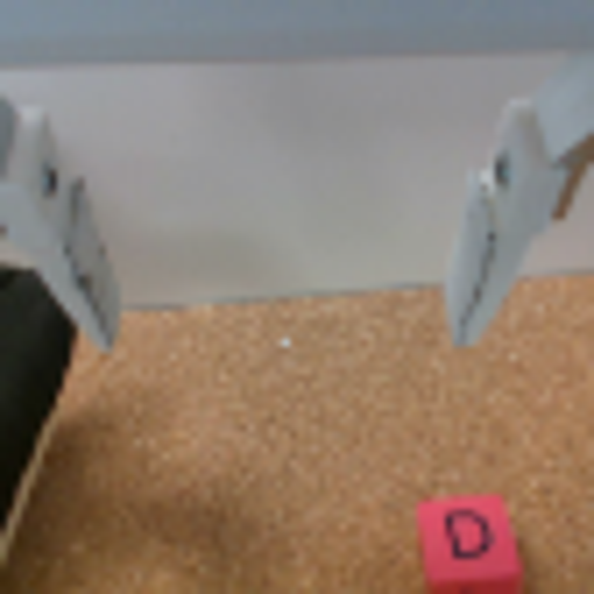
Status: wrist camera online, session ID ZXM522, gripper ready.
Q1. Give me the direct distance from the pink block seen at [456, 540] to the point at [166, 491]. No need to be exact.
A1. The pink block seen at [456, 540] and the point at [166, 491] sit about 14 centimeters from each other.

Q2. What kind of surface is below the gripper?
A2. A brown, speckled, cork-like surface

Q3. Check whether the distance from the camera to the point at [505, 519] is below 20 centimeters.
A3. nope

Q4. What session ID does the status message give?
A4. ZXM522

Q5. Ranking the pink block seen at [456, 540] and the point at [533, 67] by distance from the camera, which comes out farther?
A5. In terms of distance to the camera, between the pink block seen at [456, 540] and the point at [533, 67] the larger belongs to the point at [533, 67].

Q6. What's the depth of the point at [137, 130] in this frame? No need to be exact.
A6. Measured from the camera, the point at [137, 130] is 38 centimeters away.

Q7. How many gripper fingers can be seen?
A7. There are two gripper fingers.

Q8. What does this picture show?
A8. Two pale gripper fingers reach over a brown speckled surface with a pinkish-red block marked with a letter near the bottom and a dark object at the left edge.

